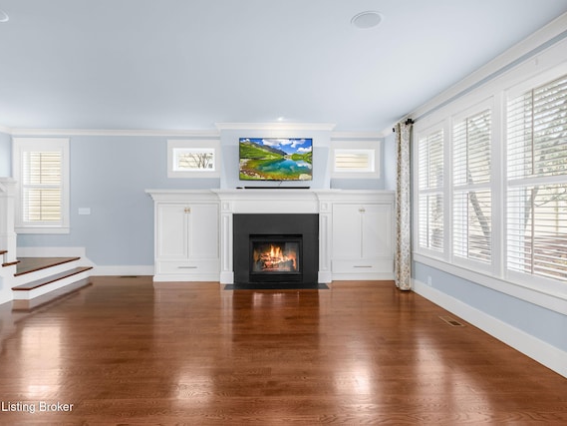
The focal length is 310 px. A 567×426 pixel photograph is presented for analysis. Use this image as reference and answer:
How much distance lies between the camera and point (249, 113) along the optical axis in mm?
4694

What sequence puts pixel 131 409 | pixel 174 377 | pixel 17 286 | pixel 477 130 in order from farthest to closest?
pixel 17 286 > pixel 477 130 > pixel 174 377 > pixel 131 409

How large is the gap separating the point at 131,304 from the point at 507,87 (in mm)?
4904

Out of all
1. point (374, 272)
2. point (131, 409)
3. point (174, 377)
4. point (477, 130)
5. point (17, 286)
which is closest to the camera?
point (131, 409)

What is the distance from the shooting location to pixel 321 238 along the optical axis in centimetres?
528

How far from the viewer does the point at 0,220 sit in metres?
4.34

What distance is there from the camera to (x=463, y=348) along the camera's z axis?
2.82 m

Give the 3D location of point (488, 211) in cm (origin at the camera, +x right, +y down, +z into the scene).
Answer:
(212, -2, 323)

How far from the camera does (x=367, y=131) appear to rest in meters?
5.78

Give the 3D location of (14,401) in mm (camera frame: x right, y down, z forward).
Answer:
(-1750, 1225, 1999)

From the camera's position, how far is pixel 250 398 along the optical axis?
6.73 feet

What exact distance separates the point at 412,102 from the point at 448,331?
9.62ft

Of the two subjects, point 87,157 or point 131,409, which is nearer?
point 131,409

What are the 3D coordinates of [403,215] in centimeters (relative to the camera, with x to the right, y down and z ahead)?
(186, 5, 487)

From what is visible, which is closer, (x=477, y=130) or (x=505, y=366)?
(x=505, y=366)

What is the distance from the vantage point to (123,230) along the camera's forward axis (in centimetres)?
575

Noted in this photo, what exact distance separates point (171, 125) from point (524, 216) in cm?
508

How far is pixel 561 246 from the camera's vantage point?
242 cm

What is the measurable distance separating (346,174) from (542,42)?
11.7 ft

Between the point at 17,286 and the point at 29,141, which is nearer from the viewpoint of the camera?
the point at 17,286

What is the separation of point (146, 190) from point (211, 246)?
147 centimetres

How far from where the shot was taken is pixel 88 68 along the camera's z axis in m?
3.21

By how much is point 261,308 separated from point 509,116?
132 inches
